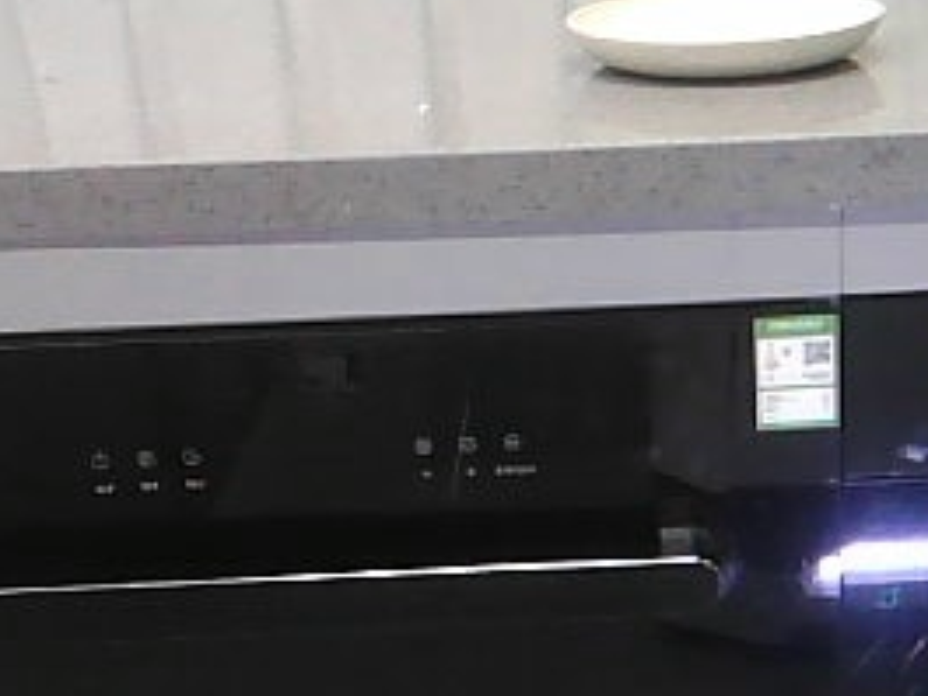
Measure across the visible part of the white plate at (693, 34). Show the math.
Real span ≈ 17.5 cm
Opposite edges: (572, 34), (870, 34)
Span in pixels = 870 − 572 = 298 px
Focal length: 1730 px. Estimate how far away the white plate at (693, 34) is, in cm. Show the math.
Depth = focal length × real span ÷ span in pixels = 1730 × 17.5 ÷ 298 = 101.6 cm
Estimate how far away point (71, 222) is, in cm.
88.5
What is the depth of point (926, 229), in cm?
89.8
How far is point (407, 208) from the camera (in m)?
0.89
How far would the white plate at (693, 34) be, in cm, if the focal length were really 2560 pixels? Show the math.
Depth = focal length × real span ÷ span in pixels = 2560 × 17.5 ÷ 298 = 150.3 cm
